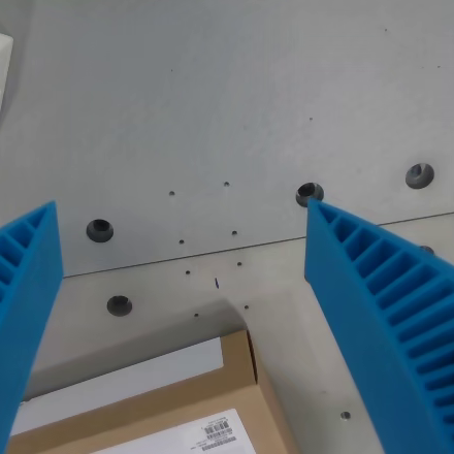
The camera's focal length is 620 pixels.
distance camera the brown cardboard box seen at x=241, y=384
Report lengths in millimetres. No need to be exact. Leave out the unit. 398
